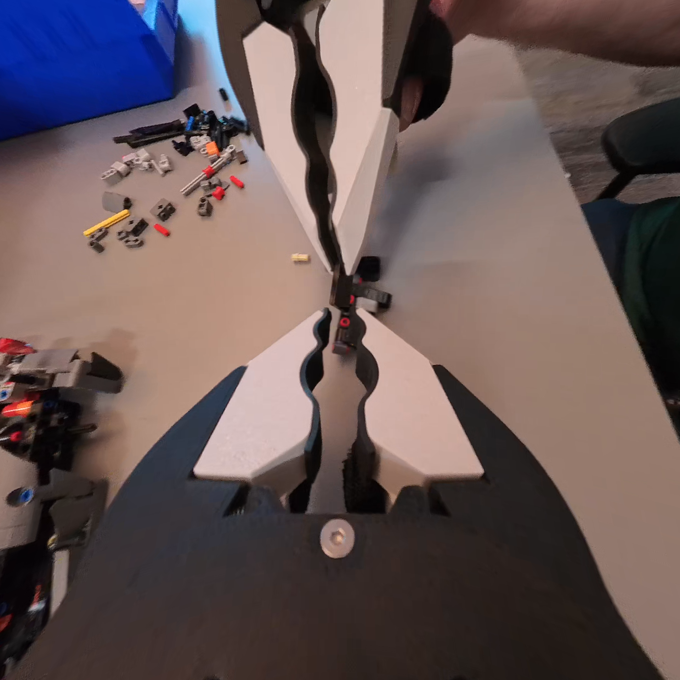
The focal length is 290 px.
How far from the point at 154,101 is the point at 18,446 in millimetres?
339

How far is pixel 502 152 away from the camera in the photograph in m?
0.226

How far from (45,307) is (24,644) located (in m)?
0.207

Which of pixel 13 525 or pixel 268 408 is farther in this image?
pixel 13 525

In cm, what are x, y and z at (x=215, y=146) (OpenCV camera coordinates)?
(-11.2, -17.4, 25.7)

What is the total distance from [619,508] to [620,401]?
54 mm

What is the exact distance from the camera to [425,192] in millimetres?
221

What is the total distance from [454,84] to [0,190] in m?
0.445

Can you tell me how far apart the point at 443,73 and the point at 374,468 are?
0.509ft

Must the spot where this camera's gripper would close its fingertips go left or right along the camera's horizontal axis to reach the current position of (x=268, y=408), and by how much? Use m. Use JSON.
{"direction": "left", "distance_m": 0.020}

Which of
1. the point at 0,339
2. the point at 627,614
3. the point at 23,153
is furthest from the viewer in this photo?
the point at 23,153

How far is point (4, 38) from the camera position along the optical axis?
0.235 m

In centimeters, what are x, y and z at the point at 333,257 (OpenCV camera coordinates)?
(-0.3, -4.0, 13.8)

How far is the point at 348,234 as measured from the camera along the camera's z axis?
126 mm

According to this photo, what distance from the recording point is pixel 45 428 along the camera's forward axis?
0.162 meters

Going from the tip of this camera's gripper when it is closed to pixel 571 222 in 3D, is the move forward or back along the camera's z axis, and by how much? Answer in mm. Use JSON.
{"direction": "forward", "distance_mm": 45}

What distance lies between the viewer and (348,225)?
124 millimetres

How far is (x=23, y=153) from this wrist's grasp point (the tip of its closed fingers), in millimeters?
400

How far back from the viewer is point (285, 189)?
0.133m

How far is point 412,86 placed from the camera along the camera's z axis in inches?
4.67

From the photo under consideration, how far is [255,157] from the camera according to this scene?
0.255 m

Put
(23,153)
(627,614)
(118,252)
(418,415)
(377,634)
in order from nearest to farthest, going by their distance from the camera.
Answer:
1. (377,634)
2. (418,415)
3. (627,614)
4. (118,252)
5. (23,153)

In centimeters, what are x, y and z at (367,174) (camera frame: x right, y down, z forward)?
(1.1, -6.6, 11.4)

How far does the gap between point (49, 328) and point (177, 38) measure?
37.5 centimetres

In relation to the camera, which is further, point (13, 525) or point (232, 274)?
point (232, 274)

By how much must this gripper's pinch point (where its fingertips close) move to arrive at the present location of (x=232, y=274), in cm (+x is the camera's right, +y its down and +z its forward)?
(-8.1, -3.4, 6.3)

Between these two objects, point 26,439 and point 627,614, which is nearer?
point 627,614
